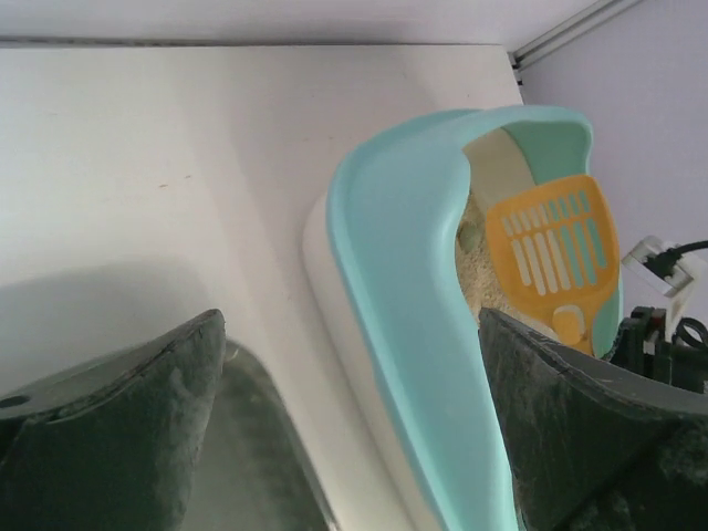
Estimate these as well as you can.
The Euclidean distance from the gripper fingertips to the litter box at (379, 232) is 16.5 cm.
